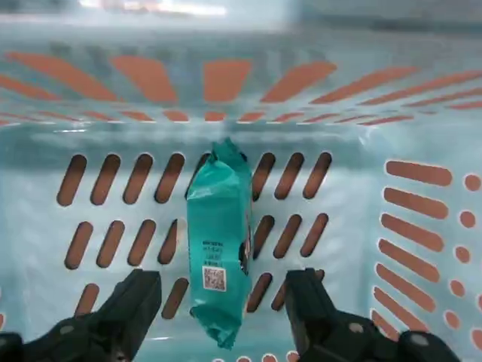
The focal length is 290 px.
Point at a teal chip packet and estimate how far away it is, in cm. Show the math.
Pixel: (220, 250)
Endpoints: (217, 143), (221, 347)
Size in pixels = √((221 - 217)² + (347 - 143)²) = 204 px
Physical size ≈ 12.5 cm
Distance = focal length × physical size / size in pixels = 290 × 12.5 / 204 = 17.8 cm
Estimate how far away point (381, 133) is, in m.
0.199
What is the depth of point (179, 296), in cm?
22.5
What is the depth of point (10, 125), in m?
0.176
